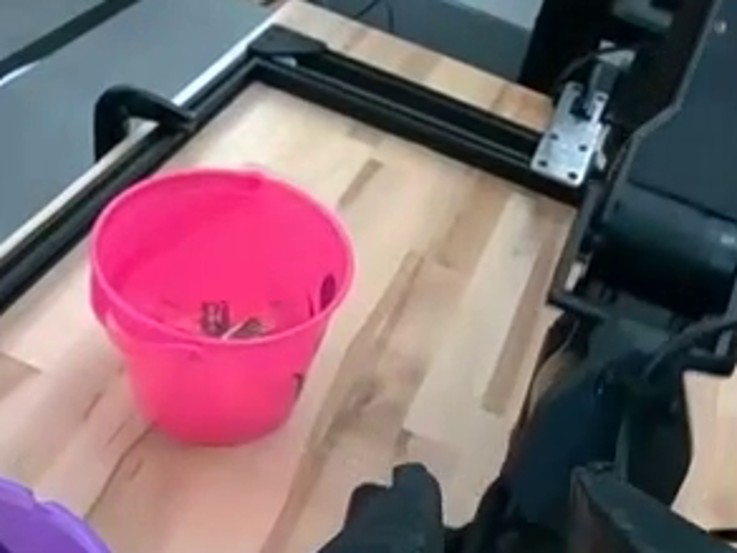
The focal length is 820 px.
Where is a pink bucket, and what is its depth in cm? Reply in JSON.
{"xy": [220, 253], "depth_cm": 54.6}
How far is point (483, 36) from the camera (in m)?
2.802
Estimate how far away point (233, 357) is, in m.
0.429
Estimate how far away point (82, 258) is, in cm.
58.6
